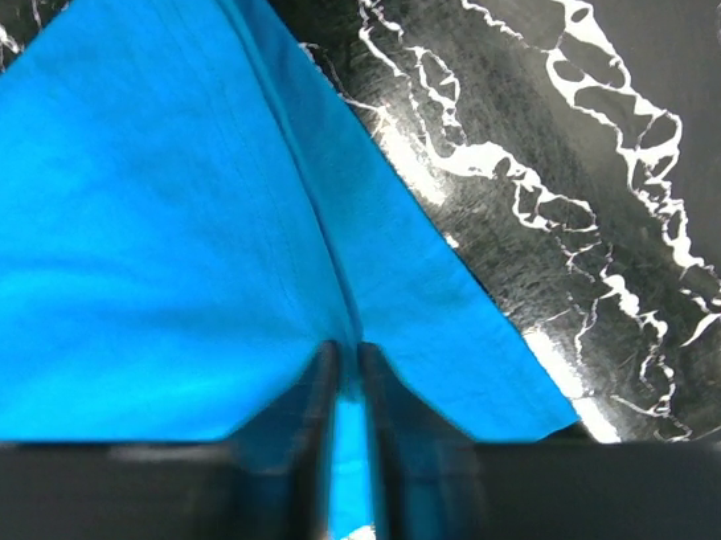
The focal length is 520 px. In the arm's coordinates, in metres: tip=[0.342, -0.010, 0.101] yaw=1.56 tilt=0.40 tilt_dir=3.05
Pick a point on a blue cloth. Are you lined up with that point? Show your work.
Blue cloth: pixel (162, 209)
Spot straight below the gripper: (343, 240)
Error right in the picture ≈ -0.074 m
Error up in the picture ≈ 0.017 m
Picture right, in the arm's axes = (cos(yaw), sin(yaw)) = (cos(1.56), sin(1.56)) = (0.011, 1.000)
Picture up, in the arm's axes = (-sin(yaw), cos(yaw)) = (-1.000, 0.011)
Move = error right · picture right + error up · picture up = -0.074 · (0.011, 1.000) + 0.017 · (-1.000, 0.011) = (-0.018, -0.074) m
Goal = tip + move = (0.342, -0.010) + (-0.018, -0.074) = (0.324, -0.084) m
Length of the move = √((-0.018)² + (-0.074)²) = 0.076 m
Lined up (within 0.02 m)? 0.076 ≥ 0.02, so no
